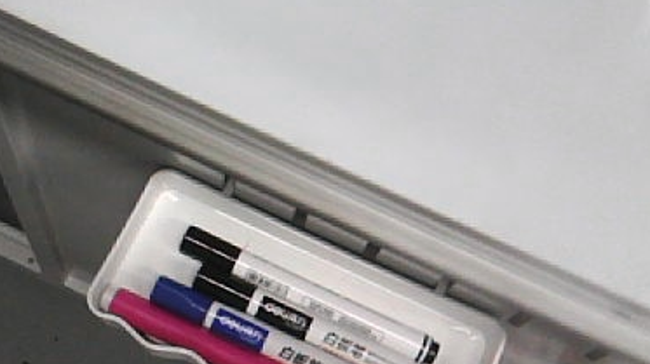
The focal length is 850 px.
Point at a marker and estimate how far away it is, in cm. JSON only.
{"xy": [220, 255], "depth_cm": 44.2}
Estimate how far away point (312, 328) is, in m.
0.432
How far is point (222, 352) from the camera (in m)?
0.426
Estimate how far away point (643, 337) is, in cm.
28.5
